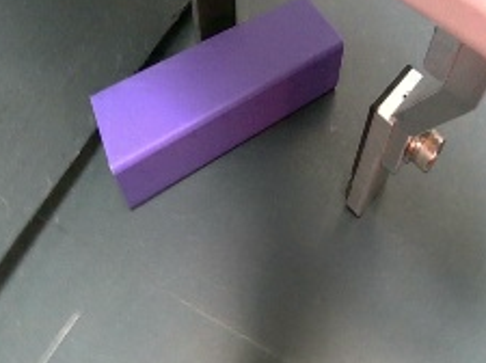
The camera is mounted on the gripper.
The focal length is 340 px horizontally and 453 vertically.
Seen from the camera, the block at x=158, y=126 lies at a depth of 12.3 cm.
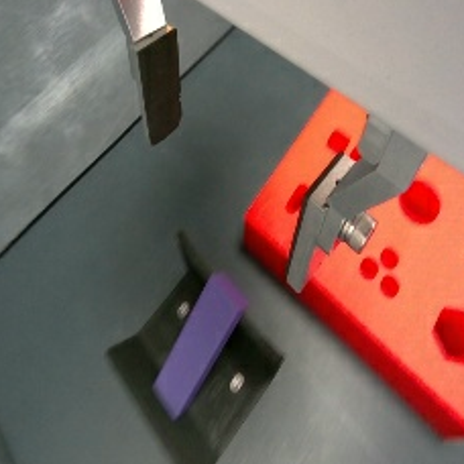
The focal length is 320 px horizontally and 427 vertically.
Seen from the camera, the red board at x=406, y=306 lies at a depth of 26.9 cm.
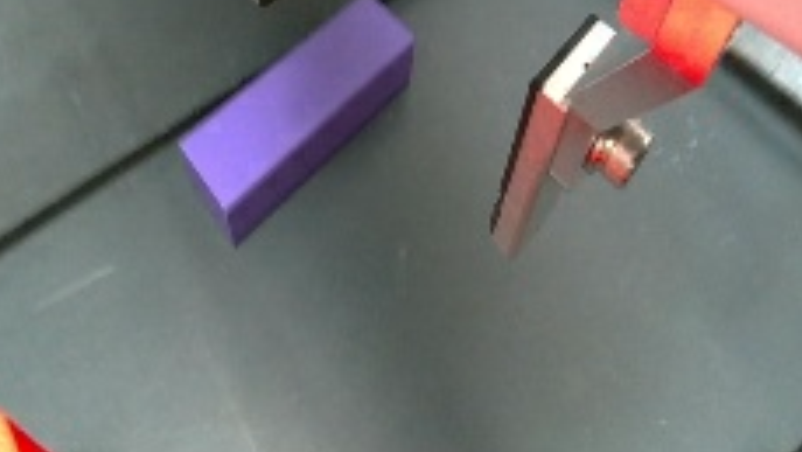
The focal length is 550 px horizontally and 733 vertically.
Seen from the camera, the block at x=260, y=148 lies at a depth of 21.0 cm.
